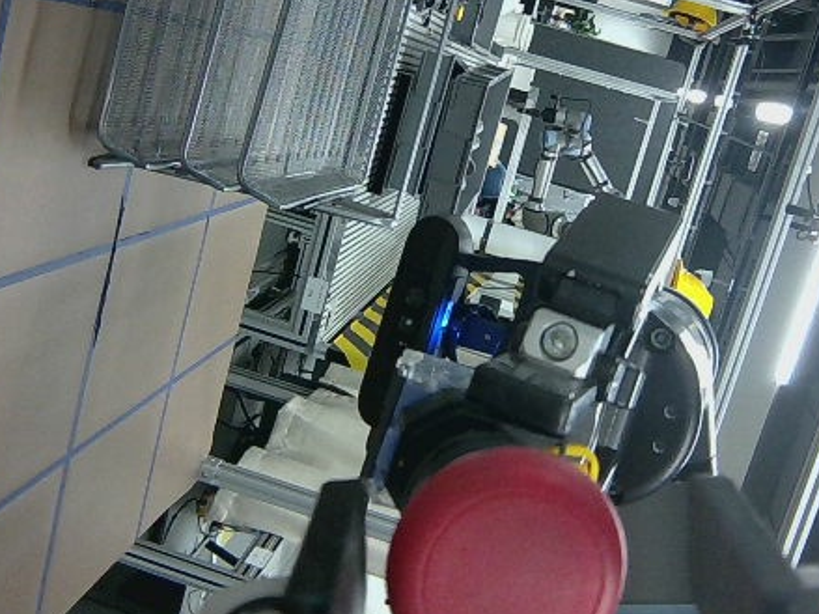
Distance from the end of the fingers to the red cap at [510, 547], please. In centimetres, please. Roughly 0.6 cm.
